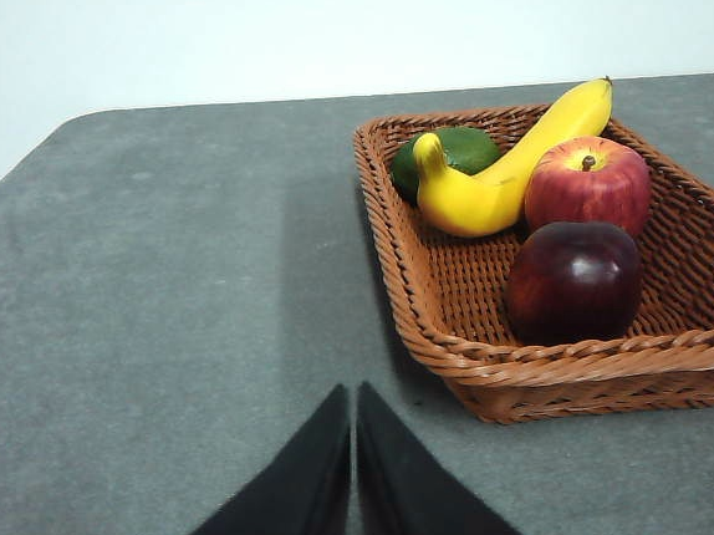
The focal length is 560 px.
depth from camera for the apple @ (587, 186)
approximately 31.3 cm
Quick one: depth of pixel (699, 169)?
approximately 49.2 cm
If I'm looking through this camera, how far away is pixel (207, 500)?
approximately 23.7 cm
